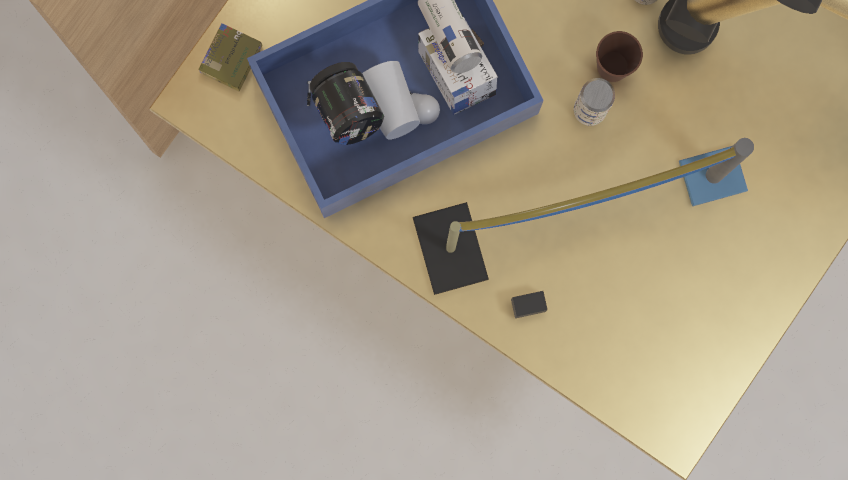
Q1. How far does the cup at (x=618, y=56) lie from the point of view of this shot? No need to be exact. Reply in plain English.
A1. The depth is 3.2m.

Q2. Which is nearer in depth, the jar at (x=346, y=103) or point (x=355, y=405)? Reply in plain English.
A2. Going with the jar at (x=346, y=103).

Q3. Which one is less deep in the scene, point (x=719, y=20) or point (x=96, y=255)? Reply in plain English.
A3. Should be point (x=719, y=20).

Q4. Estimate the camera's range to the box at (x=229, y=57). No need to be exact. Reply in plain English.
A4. Approximately 3.2m.

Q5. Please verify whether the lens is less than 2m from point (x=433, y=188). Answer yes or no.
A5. No

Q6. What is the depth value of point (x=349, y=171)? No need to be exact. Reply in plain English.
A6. Around 3.2m.

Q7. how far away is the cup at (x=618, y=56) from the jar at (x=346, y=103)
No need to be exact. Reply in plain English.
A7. The distance is about 0.5m.

